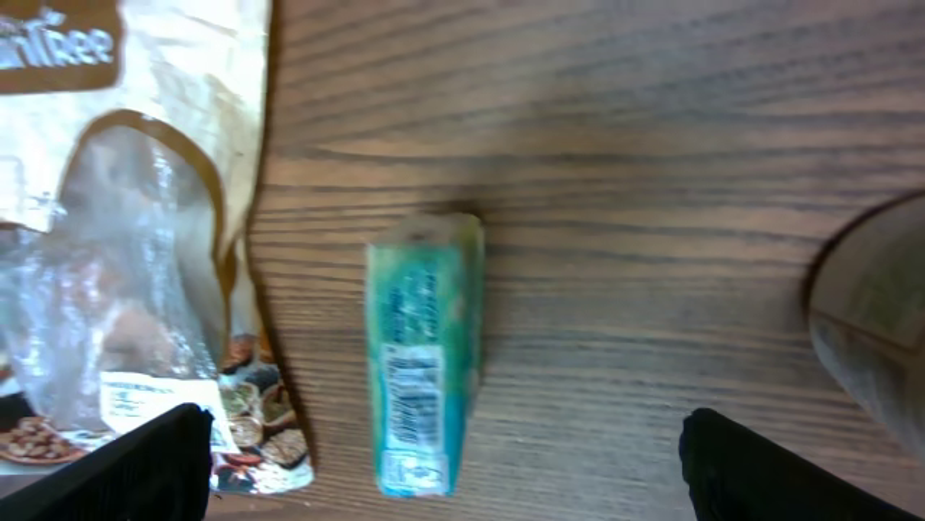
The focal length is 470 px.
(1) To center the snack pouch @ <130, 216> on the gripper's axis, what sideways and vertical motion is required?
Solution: Left 11.6 cm / up 1.6 cm
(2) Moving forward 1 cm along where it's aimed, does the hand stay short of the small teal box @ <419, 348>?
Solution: Yes
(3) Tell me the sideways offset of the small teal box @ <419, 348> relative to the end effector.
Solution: Left 1.0 cm
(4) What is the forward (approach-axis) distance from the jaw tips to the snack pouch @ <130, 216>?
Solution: Around 8.3 cm
